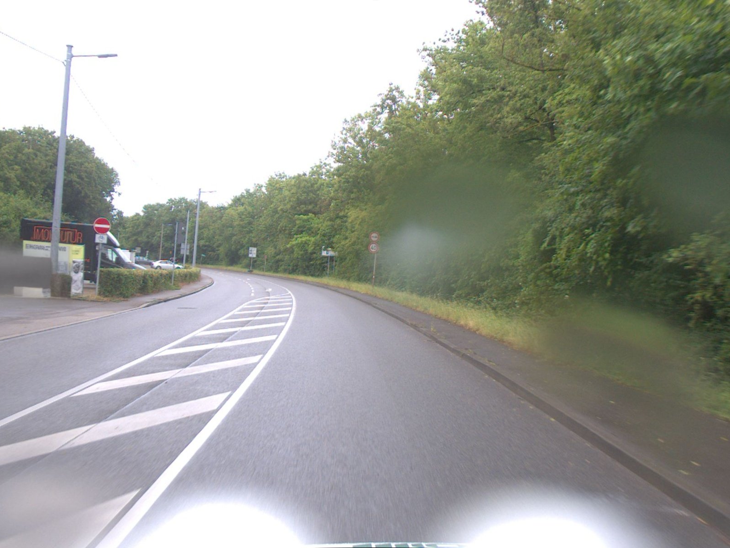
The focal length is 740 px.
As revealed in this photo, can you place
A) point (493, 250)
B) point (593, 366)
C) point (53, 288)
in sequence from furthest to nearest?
point (53, 288) → point (493, 250) → point (593, 366)

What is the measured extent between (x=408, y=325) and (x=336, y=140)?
54.9 metres

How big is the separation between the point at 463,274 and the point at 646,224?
1722cm

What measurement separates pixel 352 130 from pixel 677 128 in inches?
2537

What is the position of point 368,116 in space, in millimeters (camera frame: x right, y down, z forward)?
(405, -14959, 73472)

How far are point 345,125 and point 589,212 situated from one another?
62.0 meters

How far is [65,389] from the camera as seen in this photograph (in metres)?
9.37

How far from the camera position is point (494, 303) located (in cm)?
2247

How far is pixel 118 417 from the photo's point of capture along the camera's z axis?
7704 millimetres

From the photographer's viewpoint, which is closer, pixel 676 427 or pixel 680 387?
pixel 676 427

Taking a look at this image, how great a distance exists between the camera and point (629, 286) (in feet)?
47.1

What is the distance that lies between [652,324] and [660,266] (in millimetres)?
986

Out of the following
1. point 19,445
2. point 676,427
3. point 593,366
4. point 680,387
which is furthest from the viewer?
point 593,366

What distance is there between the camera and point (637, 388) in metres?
9.25

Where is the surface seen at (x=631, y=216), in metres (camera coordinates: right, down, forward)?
(4.62, -0.95, 12.72)

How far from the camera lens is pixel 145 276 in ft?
112

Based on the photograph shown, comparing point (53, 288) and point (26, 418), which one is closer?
point (26, 418)

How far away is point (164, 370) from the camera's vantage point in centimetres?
1136

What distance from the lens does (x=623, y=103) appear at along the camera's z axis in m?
10.3

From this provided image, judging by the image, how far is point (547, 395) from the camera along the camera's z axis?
344 inches

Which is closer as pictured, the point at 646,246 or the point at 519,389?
the point at 519,389

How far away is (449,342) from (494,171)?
13774 millimetres

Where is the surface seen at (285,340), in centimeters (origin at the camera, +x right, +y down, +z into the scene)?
(-176, 141, 1632)
